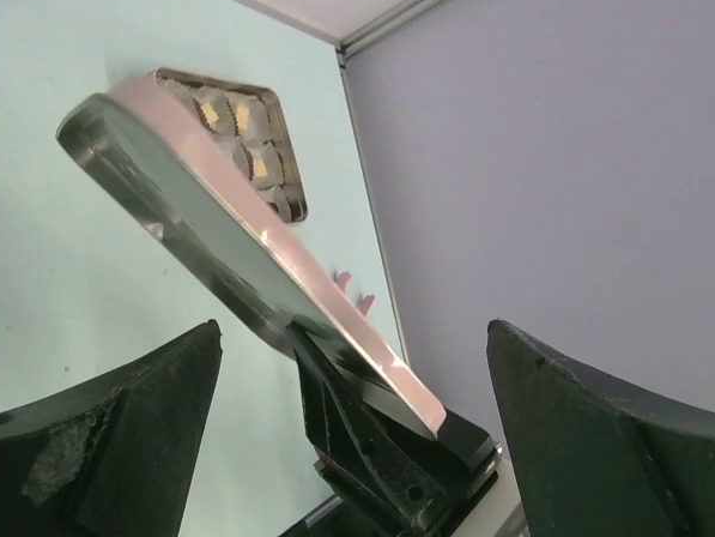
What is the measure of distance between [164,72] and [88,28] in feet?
0.279

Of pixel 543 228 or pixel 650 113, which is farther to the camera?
pixel 543 228

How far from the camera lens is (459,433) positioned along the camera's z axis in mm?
249

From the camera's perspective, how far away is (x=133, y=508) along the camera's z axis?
0.297ft

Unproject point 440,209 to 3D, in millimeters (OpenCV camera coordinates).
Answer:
(148, -106, 841)

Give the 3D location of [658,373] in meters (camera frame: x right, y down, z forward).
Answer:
(0.436, 0.152, 0.672)

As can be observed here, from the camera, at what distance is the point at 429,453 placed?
251 millimetres

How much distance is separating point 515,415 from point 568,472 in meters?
0.030

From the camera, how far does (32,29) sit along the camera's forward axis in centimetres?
43.6

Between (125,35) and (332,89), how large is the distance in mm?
372

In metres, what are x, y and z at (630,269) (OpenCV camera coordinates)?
(0.399, 0.001, 0.679)

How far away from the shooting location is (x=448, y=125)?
0.819m

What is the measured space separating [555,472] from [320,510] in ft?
1.905

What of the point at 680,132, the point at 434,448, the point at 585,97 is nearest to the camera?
the point at 434,448

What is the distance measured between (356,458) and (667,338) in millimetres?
595

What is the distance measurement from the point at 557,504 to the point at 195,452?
0.089 metres

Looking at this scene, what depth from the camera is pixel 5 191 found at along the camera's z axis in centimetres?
39.2

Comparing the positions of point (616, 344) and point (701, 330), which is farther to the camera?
point (616, 344)

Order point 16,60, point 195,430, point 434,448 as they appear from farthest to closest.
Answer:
point 16,60
point 434,448
point 195,430

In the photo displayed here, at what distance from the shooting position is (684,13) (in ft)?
2.031

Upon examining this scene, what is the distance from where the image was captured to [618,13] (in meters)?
0.661

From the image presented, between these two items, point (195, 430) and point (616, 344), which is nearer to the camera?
point (195, 430)

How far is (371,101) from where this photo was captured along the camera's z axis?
90.0 cm
